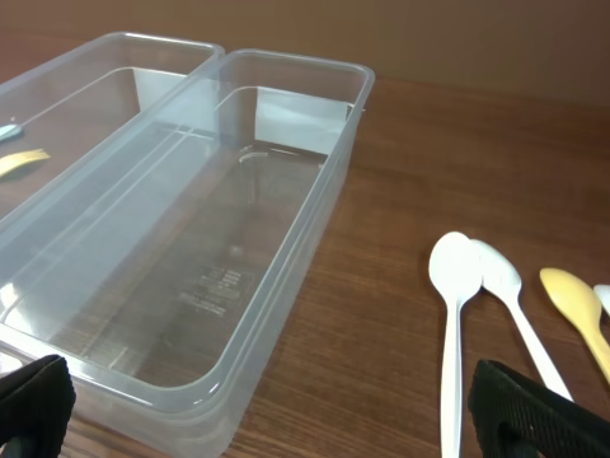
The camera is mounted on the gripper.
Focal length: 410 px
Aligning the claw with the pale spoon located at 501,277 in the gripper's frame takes 16.7 cm to the right and 8.6 cm down.
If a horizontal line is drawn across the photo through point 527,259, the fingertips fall below it.
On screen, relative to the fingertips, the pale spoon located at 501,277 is higher.
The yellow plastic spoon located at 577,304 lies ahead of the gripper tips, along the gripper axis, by 16.3 cm.
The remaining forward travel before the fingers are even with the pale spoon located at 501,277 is 18.6 cm.
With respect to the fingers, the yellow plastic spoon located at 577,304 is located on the right.
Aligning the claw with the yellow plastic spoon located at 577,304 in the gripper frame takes 21.0 cm to the right and 9.3 cm down.
